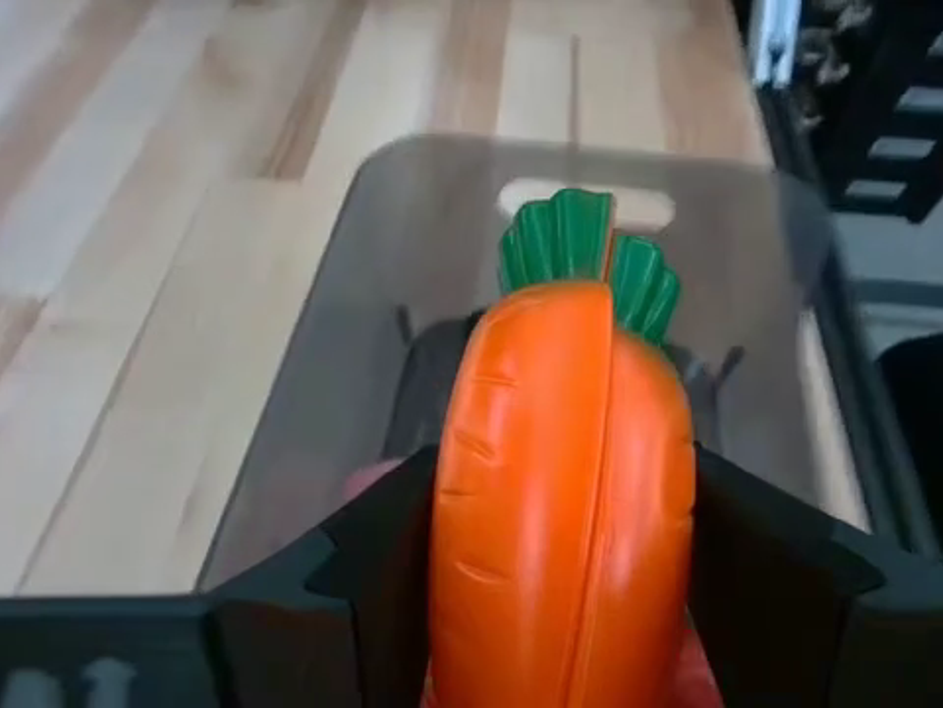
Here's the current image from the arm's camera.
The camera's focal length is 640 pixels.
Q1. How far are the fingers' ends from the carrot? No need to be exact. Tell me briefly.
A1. Roughly 31 millimeters.

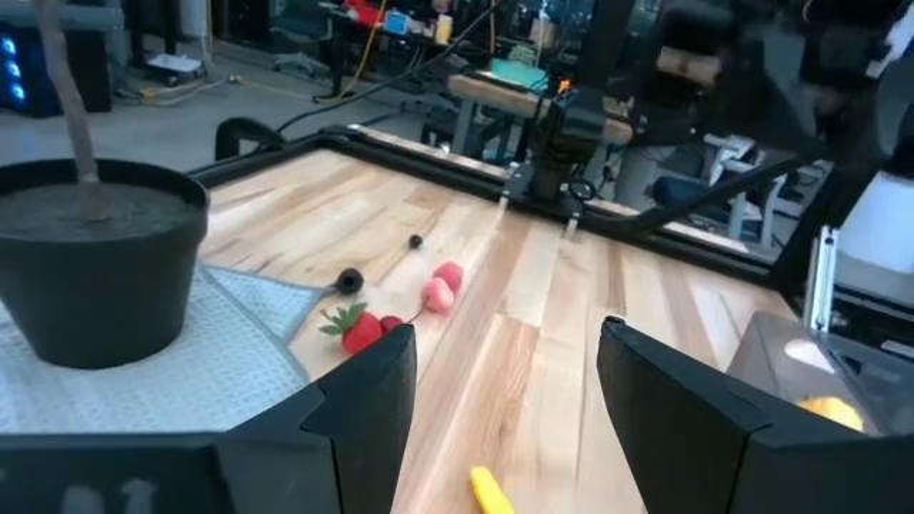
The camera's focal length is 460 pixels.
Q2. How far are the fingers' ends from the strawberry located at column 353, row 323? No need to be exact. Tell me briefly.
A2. Roughly 254 millimeters.

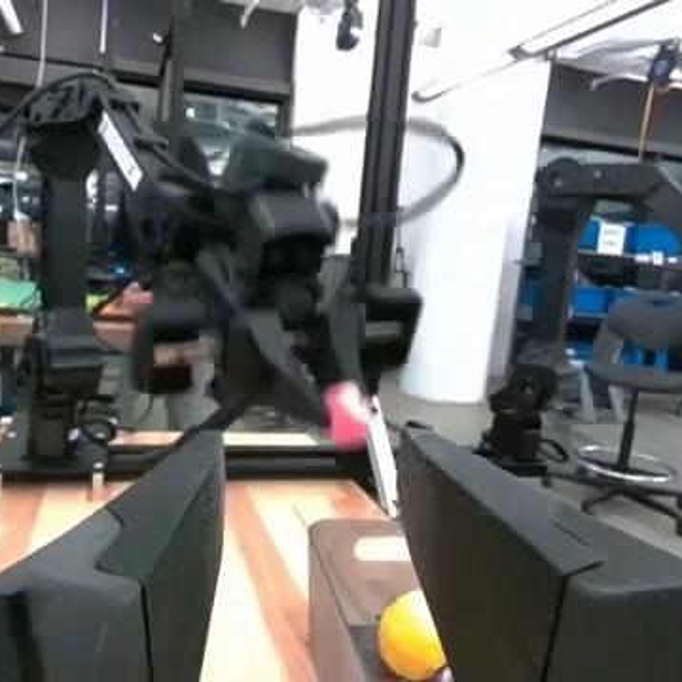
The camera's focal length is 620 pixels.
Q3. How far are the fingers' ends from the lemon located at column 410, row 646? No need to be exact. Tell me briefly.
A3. Roughly 337 millimeters.

